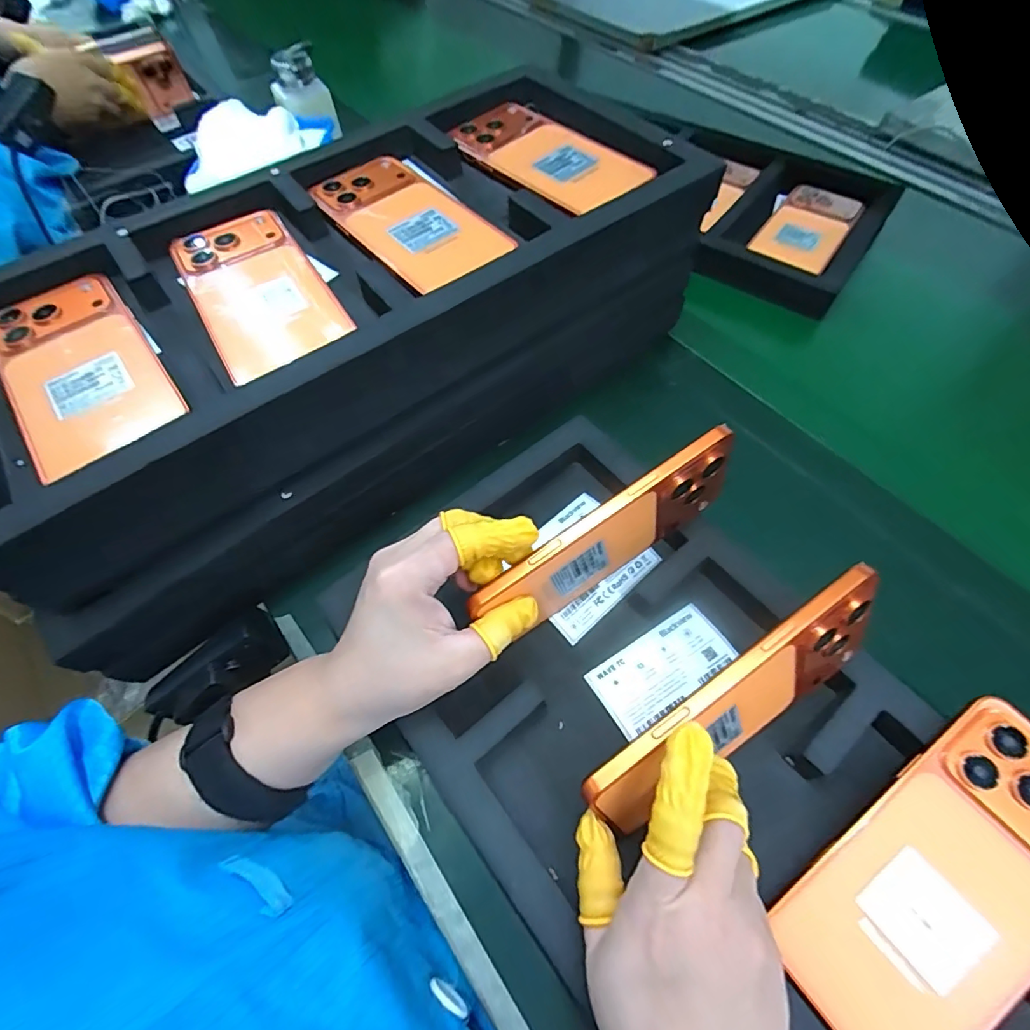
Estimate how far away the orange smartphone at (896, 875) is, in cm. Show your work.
Edge pixels: (981, 697), (981, 1029)
Real size parallel to the image plane: about 14.7 cm
Size in pixels = 1029 - 697 = 332 px
Focal length: about 510 px
Depth = focal length * real size / size in pixels = 510 * 14.7 / 332 = 22.6 cm
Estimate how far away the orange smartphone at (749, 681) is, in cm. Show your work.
Edge pixels: (594, 811), (879, 581)
Real size parallel to the image plane: about 17.2 cm
Size in pixels = sqrt((879 - 594)^2 + (811 - 581)^2) = 366 px
Depth = focal length * real size / size in pixels = 510 * 17.2 / 366 = 24.0 cm
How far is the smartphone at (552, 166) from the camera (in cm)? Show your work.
Edge pixels: (449, 134), (656, 174)
Real size parallel to the image plane: about 15.8 cm
Size in pixels = sqrt((656 - 449)^2 + (174 - 134)^2) = 211 px
Depth = focal length * real size / size in pixels = 510 * 15.8 / 211 = 38.2 cm
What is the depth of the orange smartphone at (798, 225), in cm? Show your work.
Edge pixels: (747, 248), (864, 206)
Real size parallel to the image plane: about 12.6 cm
Size in pixels = sqrt((864 - 747)^2 + (248 - 206)^2) = 124 px
Depth = focal length * real size / size in pixels = 510 * 12.6 / 124 = 51.8 cm
